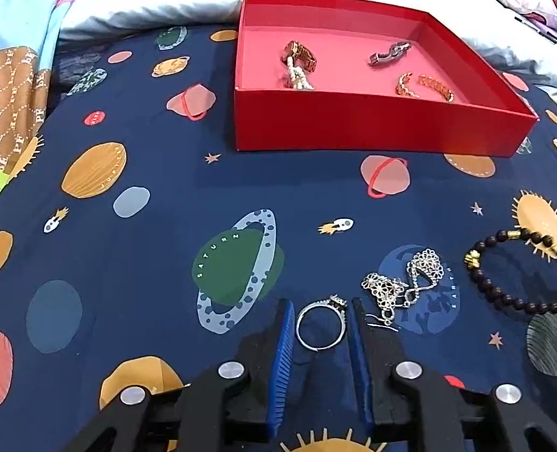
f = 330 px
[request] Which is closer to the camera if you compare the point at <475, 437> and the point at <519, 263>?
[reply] That would be the point at <475, 437>.
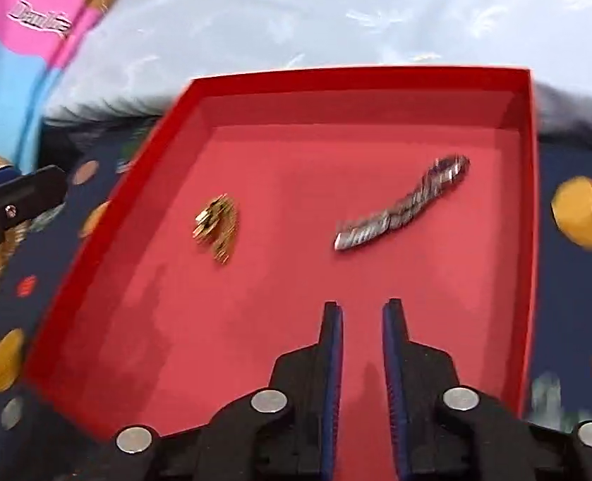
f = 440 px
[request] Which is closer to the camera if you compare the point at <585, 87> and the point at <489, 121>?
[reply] That would be the point at <585, 87>.
